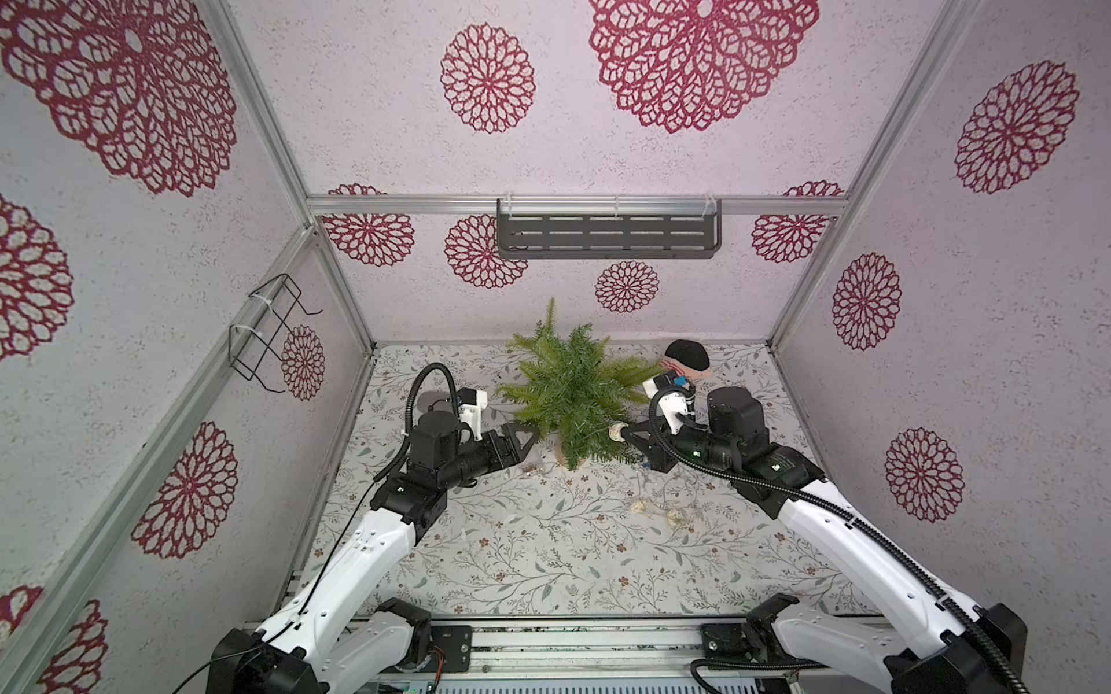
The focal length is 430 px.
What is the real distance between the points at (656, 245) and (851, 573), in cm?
71.5
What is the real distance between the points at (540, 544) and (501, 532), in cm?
8.6
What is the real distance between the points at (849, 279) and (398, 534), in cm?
106.9
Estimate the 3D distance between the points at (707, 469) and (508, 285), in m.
0.777
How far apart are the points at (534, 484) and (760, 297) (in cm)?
78.8
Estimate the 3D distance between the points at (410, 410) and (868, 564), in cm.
56.2
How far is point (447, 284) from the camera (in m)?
1.125
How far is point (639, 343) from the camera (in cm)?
125.6
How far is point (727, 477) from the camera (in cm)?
51.9
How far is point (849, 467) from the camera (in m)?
0.985
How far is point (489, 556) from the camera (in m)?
0.864
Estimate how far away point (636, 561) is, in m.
0.857
